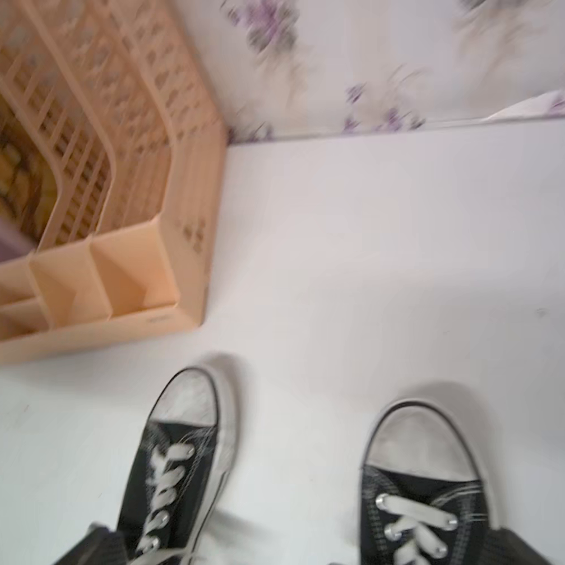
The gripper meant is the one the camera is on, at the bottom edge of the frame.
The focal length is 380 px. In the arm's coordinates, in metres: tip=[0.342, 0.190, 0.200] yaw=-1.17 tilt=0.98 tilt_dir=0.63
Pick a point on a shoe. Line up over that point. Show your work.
Shoe: pixel (426, 522)
Where the gripper would land: (379, 547)
Gap right in the picture ~ 0.031 m
Gap up in the picture ~ 0.013 m
Picture right, in the arm's axes = (cos(yaw), sin(yaw)) = (cos(-1.17), sin(-1.17)) = (0.390, -0.921)
Picture up, in the arm's axes = (-sin(yaw), cos(yaw)) = (0.921, 0.390)
Move = gap right * picture right + gap up * picture up = 0.031 * (0.390, -0.921) + 0.013 * (0.921, 0.390) = (0.024, -0.023) m
Goal = tip + move = (0.342, 0.190) + (0.024, -0.023) = (0.366, 0.167) m
Distance to move = sqrt(0.024**2 + (-0.023)**2) = 0.033 m
Lined up before moving (within 0.02 m)? 0.033 >= 0.02, so no
